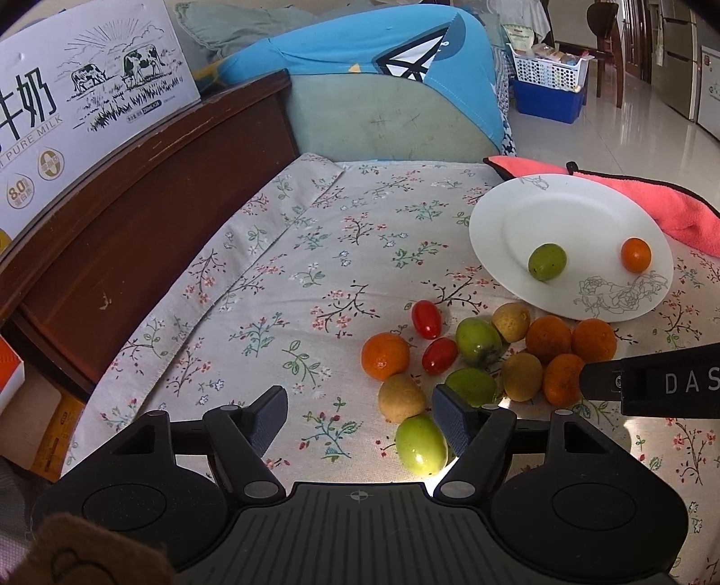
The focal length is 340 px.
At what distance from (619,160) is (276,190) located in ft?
4.573

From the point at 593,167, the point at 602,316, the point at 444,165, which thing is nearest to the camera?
the point at 602,316

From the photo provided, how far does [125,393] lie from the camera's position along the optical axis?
233 millimetres

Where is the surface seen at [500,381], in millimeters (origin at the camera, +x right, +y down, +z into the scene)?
(88, 44, 196)

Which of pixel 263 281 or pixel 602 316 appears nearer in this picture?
pixel 602 316

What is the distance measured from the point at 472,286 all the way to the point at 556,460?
20.3 centimetres

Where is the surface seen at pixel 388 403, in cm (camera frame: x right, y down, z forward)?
(1.6, 5.3, 18.7)

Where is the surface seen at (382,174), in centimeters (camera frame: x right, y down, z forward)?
(3.0, -19.0, 44.0)

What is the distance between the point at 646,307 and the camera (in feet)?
0.612

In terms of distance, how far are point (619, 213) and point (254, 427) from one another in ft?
1.199

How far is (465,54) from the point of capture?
31.4cm

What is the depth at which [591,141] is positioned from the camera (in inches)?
43.98

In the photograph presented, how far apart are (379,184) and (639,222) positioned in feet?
1.060

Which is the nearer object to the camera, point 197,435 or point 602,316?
point 197,435

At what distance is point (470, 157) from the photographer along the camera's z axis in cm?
42.1

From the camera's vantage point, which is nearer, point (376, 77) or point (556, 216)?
point (556, 216)

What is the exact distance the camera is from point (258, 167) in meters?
0.410

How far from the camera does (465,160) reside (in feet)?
1.399

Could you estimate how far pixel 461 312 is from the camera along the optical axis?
0.244 m

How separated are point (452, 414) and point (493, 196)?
267mm

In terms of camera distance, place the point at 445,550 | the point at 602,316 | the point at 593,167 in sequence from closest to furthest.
the point at 445,550 < the point at 602,316 < the point at 593,167

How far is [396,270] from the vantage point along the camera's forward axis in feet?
0.952

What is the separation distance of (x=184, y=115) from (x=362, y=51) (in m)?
0.246
